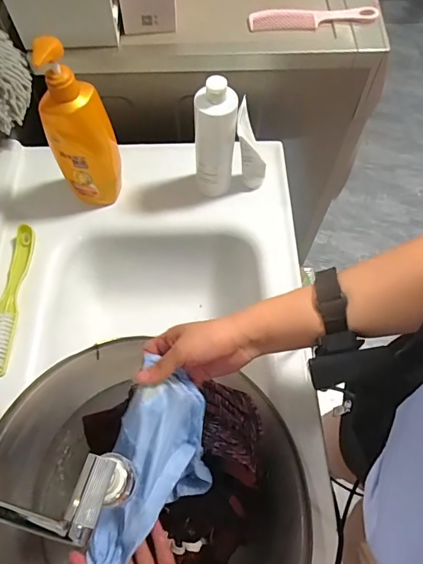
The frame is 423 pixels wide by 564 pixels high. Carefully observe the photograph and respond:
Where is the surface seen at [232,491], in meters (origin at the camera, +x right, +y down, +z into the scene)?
(0.026, 0.268, 0.523)

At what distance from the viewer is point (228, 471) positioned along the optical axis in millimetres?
523

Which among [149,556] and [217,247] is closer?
[149,556]

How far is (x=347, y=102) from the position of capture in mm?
775

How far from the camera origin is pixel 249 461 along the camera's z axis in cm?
51.7

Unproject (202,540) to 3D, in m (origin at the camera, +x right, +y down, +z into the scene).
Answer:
(-0.011, 0.311, 0.490)

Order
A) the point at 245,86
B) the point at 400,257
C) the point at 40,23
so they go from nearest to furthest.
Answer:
the point at 400,257 < the point at 40,23 < the point at 245,86

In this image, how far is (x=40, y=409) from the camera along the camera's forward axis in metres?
0.495

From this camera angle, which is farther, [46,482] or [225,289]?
[225,289]

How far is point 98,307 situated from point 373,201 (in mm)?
1353

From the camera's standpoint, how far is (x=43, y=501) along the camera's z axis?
0.510m

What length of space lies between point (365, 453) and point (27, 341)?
492 millimetres

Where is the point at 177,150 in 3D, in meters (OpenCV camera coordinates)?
(-0.061, -0.234, 0.732)

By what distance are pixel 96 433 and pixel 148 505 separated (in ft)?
0.554

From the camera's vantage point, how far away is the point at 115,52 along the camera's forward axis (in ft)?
2.250

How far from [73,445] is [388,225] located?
1.489 m

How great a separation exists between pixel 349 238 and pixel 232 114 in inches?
46.96

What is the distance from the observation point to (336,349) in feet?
1.242

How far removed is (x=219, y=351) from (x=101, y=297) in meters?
0.355

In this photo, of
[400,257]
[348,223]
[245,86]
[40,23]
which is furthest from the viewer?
[348,223]

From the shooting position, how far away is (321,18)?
69.7 cm

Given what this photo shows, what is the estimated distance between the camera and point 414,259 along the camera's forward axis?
36.8 cm

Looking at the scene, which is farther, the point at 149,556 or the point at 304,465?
the point at 304,465
